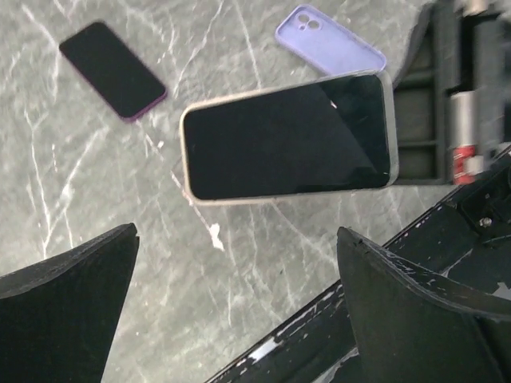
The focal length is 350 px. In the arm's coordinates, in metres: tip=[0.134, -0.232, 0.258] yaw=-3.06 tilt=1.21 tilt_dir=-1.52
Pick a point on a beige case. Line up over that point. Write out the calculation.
Beige case: pixel (205, 104)
Where the gripper would land: (221, 278)
Error right in the image ≈ -0.021 m
Error up in the image ≈ 0.111 m
Image right, in the arm's axes = (cos(yaw), sin(yaw)) = (cos(-3.06), sin(-3.06)) = (-0.997, -0.082)
Image up, in the arm's axes = (-sin(yaw), cos(yaw)) = (0.082, -0.997)
Move = error right × image right + error up × image up = -0.021 × (-0.997, -0.082) + 0.111 × (0.082, -0.997) = (0.030, -0.109) m
New position = tip + move = (0.134, -0.232) + (0.030, -0.109) = (0.164, -0.341) m
Distance to move = √(0.030² + (-0.109)²) = 0.113 m
Lined up already (within 0.02 m)? 0.113 ≥ 0.02, so no
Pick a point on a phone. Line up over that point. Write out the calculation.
Phone: pixel (106, 63)
Where the gripper would land: (221, 278)
Error right in the image ≈ -0.159 m
Error up in the image ≈ 0.265 m
Image right, in the arm's axes = (cos(yaw), sin(yaw)) = (cos(-3.06), sin(-3.06)) = (-0.997, -0.082)
Image up, in the arm's axes = (-sin(yaw), cos(yaw)) = (0.082, -0.997)
Move = error right × image right + error up × image up = -0.159 × (-0.997, -0.082) + 0.265 × (0.082, -0.997) = (0.180, -0.251) m
New position = tip + move = (0.134, -0.232) + (0.180, -0.251) = (0.314, -0.483) m
Distance to move = √(0.180² + (-0.251)²) = 0.309 m
Lined up already (within 0.02 m)? 0.309 ≥ 0.02, so no
